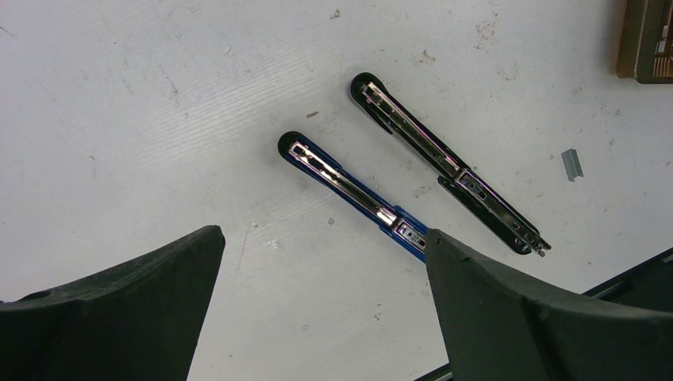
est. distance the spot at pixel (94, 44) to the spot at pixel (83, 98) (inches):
2
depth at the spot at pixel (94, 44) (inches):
11
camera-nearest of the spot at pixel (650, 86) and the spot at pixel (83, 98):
spot at pixel (83, 98)
